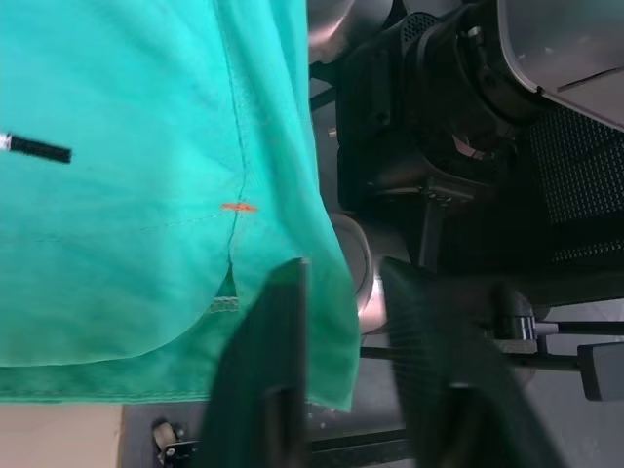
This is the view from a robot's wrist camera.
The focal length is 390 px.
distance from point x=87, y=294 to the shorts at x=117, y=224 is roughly 19 mm
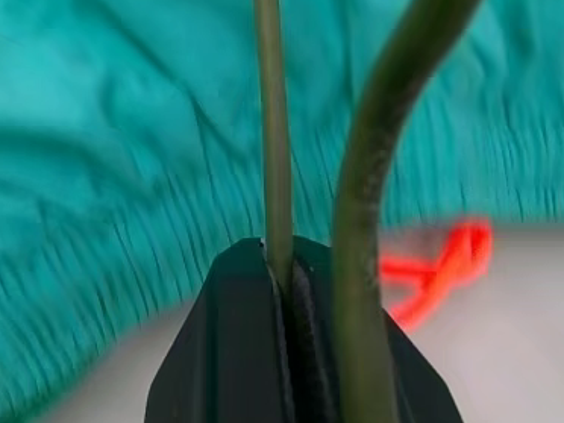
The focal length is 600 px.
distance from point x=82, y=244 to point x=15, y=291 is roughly 15 mm
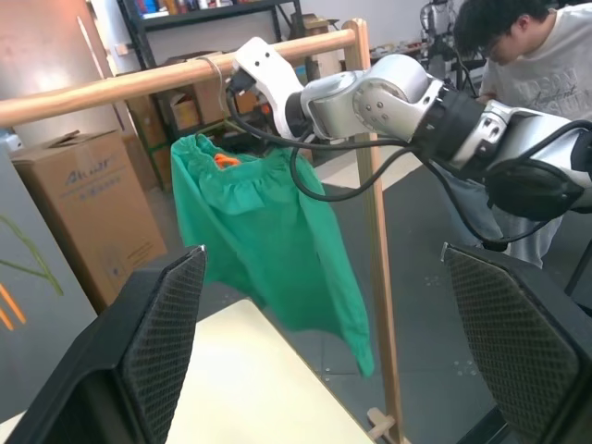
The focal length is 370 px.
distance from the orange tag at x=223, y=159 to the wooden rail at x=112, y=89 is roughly 161 mm
